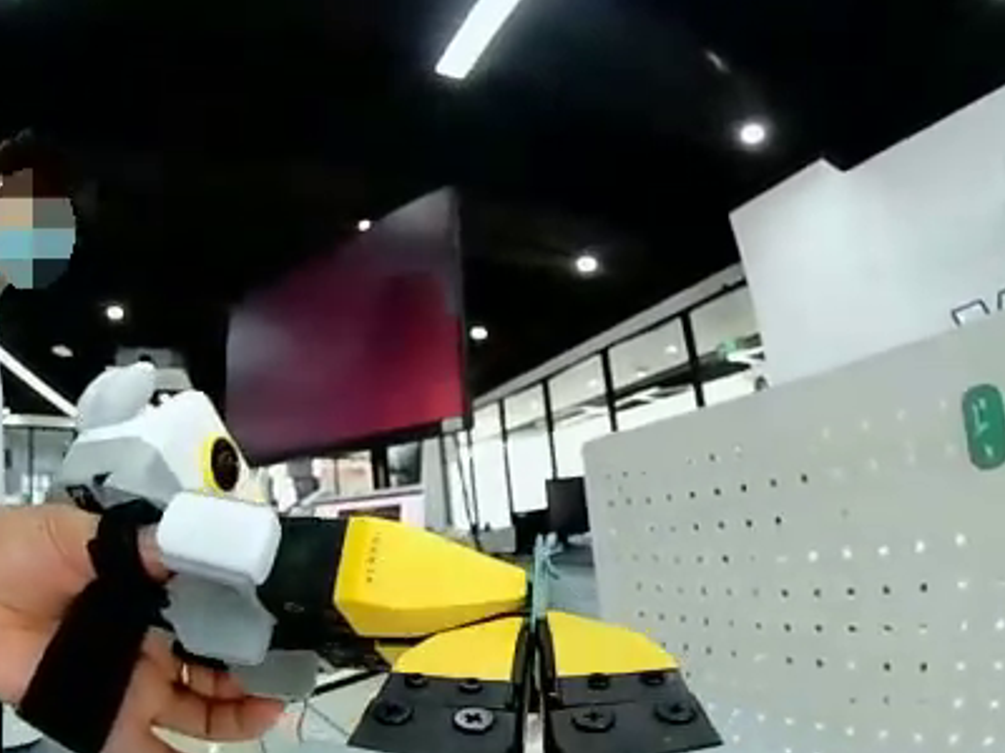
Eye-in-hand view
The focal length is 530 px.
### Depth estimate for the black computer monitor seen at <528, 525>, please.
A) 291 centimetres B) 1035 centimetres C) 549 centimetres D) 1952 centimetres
A)

